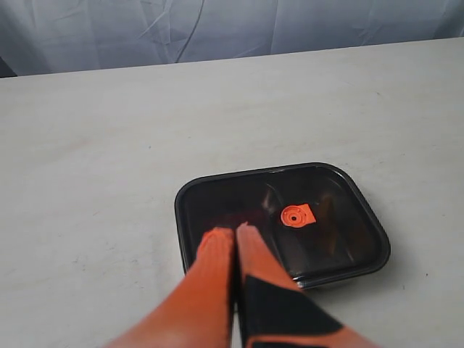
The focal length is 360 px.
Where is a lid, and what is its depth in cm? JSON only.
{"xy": [341, 217], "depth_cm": 44.9}
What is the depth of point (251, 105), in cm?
64.4
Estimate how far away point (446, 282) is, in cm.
42.8
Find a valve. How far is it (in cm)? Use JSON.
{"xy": [297, 215], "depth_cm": 40.8}
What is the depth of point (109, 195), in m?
0.479
